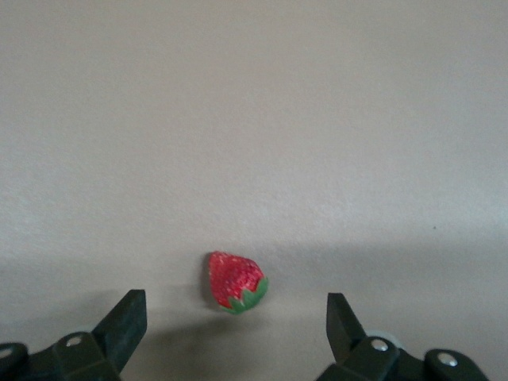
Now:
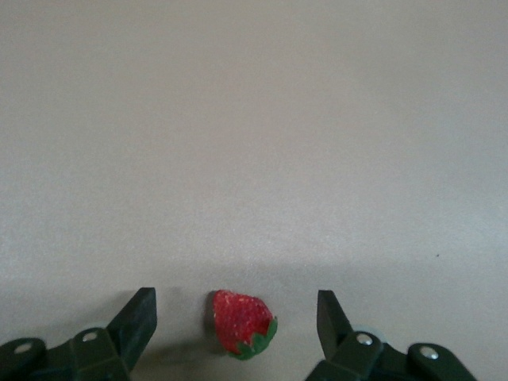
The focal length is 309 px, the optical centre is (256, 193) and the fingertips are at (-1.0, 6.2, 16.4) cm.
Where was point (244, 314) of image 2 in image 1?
[236, 272]
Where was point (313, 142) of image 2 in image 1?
[313, 113]
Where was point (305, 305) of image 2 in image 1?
[298, 269]
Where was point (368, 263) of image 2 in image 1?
[363, 233]
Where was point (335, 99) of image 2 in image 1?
[337, 70]
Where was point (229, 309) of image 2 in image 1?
[223, 267]
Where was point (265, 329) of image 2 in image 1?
[255, 286]
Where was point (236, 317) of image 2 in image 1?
[228, 275]
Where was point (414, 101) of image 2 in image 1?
[420, 73]
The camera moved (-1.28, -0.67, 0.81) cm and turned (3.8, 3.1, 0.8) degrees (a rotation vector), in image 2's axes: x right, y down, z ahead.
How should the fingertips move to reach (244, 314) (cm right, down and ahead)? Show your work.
In image 1: (236, 272)
Lens distortion: small
Corrected for the turn = (236, 272) rotated by (-3.8, -3.1, -0.8) degrees = (220, 295)
Shift in x = 220 - 244 = -24 px
Pixels from centre = 220 - 256 = -36 px
Depth = (focal length * move right - pixels from centre * move ahead) / shift = (309 * (-1.28) - (-36) * 0.81) / (-24) = (-395.52 - (-29.16)) / (-24) = -366.36 / (-24) = 15.3 cm
Right of the camera = (x - centre x) * depth / focal length = (244 - 256) * 15.3 / 309 = -0.6 cm
Down from the camera = (y - centre y) * depth / focal length = (314 - 193) * 15.3 / 309 = 6.0 cm
From the fingertips = (right, down, depth) - fingertips = (-0.6, 6.0, 15.3) - (-1.0, 6.2, 16.4) = (0.4, -0.2, -1.1) cm
Between the fingers? yes
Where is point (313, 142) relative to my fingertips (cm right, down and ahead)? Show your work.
In image 1: (313, 113)
Lens distortion: small
Corrected for the turn = (313, 113) rotated by (-3.8, -3.1, -0.8) degrees = (294, 134)
Shift in x = 294 - 313 = -19 px
Pixels from centre = 294 - 256 = 38 px
Depth = (focal length * move right - pixels from centre * move ahead) / shift = (309 * (-1.28) - 38 * 0.81) / (-19) = (-395.52 - 30.78) / (-19) = -426.3 / (-19) = 22.4 cm
Right of the camera = (x - centre x) * depth / focal length = (313 - 256) * 22.4 / 309 = 4.1 cm
Down from the camera = (y - centre y) * depth / focal length = (142 - 193) * 22.4 / 309 = -3.7 cm
From the fingertips = (right, down, depth) - fingertips = (4.1, -3.7, 22.4) - (-1.0, 6.2, 16.4) = (5.1, -9.9, 6.0) cm
Between the fingers? no
